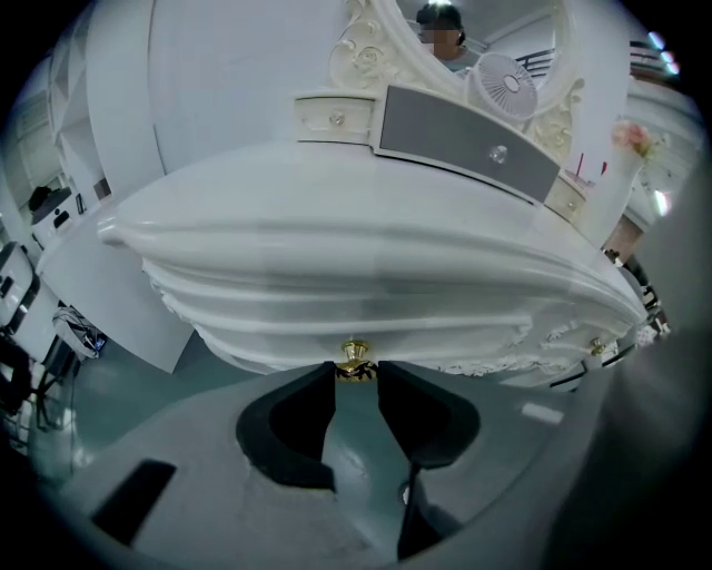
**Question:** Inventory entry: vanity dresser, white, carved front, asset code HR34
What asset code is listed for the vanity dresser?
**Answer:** HR34

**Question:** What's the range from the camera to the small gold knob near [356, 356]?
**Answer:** roughly 10.4 cm

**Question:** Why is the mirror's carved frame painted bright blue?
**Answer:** The mirror's carved frame is actually cream or off-white, not blue.

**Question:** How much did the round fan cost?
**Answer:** Can't tell from the photo.

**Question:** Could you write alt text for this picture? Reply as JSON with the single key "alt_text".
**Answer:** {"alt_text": "Fisheye view of a gripper's dark jaws at a metallic knob on an ornate pale vanity with a mirror above it"}

